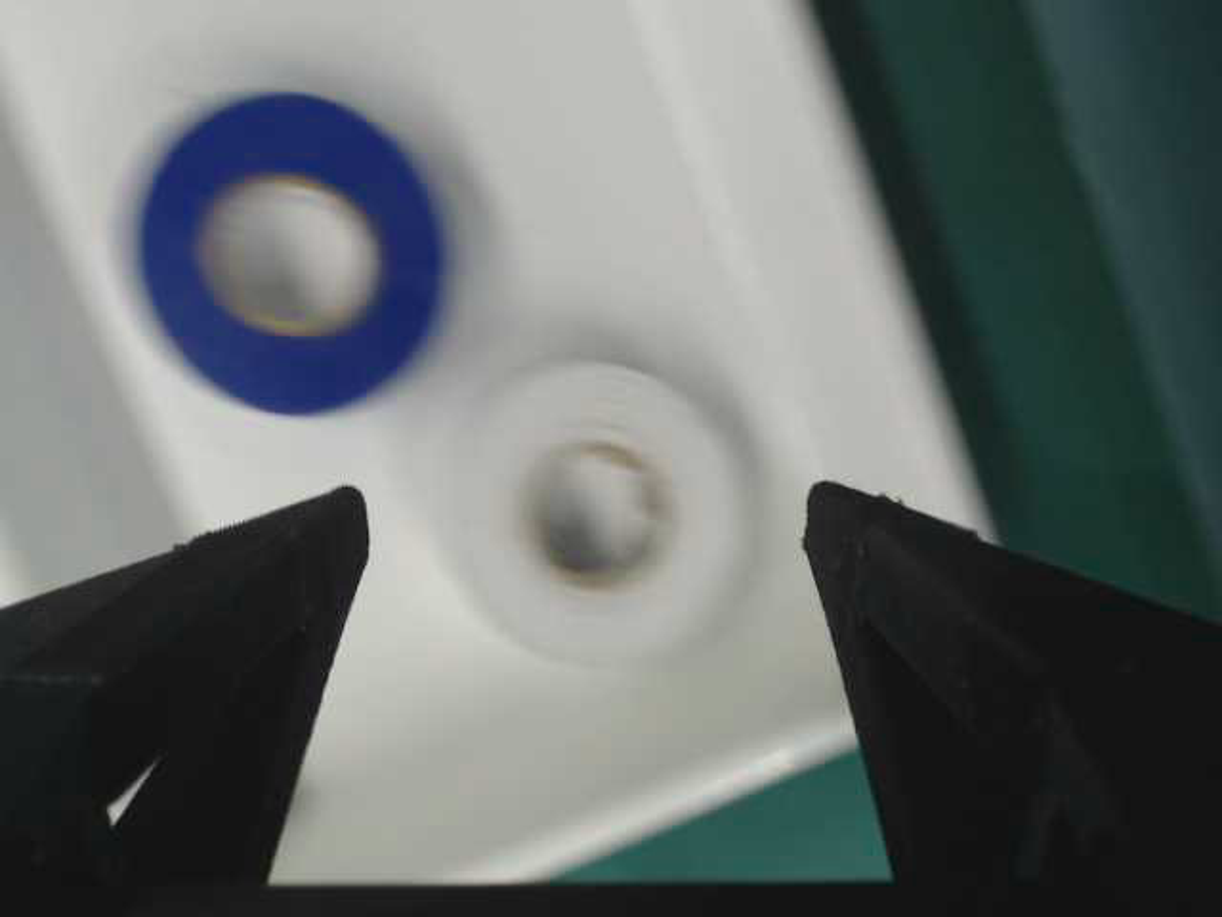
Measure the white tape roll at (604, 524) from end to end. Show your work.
Actual size ≈ 7.3 cm
Endpoints: (604, 363), (604, 663)
Size in the image = 663 − 363 = 300 px
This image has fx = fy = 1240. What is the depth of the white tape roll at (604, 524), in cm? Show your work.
Depth = focal length × actual size ÷ size in the image = 1240 × 7.3 ÷ 300 = 30.2 cm
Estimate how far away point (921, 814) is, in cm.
11.9
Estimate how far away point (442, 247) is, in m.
0.289
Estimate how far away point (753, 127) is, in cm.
30.6
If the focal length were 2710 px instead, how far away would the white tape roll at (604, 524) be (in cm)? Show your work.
Depth = focal length × actual size ÷ size in the image = 2710 × 7.3 ÷ 300 = 65.9 cm
